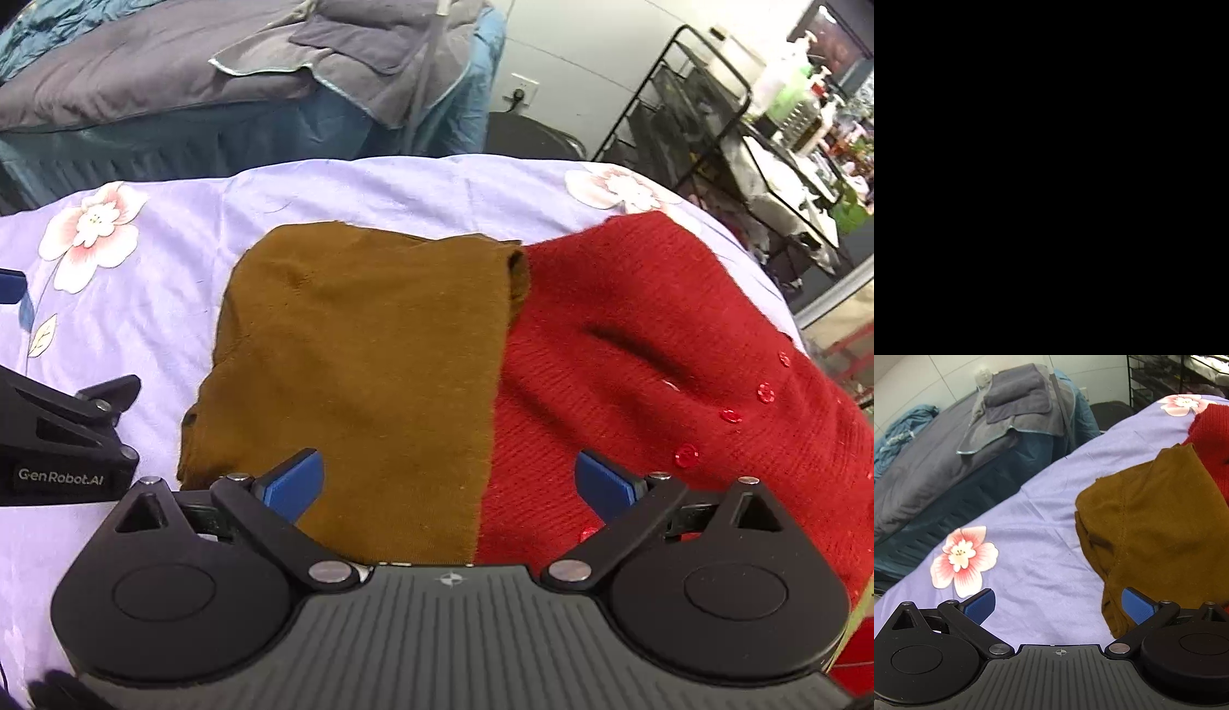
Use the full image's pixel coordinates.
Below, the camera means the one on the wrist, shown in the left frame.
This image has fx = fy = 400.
**please estimate depth for the spot at (628, 248)
Reply in plain English.**
The z-distance from the camera to the spot at (628, 248) is 29.1 centimeters.

**What is the distance between the camera and the red knitted cardigan located at (682, 350)? Reply in plain English.**
The distance between the lens and the red knitted cardigan located at (682, 350) is 26.4 centimeters.

**Could you estimate how far the spot at (562, 535) is from the camera? Reply in plain English.**
The z-distance from the camera to the spot at (562, 535) is 23.6 centimeters.

**What is the depth value of the spot at (564, 21)? Reply in plain English.**
The spot at (564, 21) sits 81.7 centimeters from the camera.

**How far back from the lens is the spot at (472, 106)? Reply in plain English.**
Along the camera's viewing axis, the spot at (472, 106) is 61.4 centimeters out.

**Which one is deeper in the image, the spot at (783, 217) or the spot at (769, 371)? Reply in plain English.**
Comparing the spot at (769, 371) with the spot at (783, 217), the object at greater depth is the spot at (783, 217).

**Tell me the distance between the spot at (163, 246) and the red knitted cardigan located at (682, 350). Reply in plain English.**
The vector from the spot at (163, 246) to the red knitted cardigan located at (682, 350) has a length of 45.6 centimeters.

**Is the spot at (163, 246) less than 60 centimeters from the camera? Answer yes or no.**
Yes.

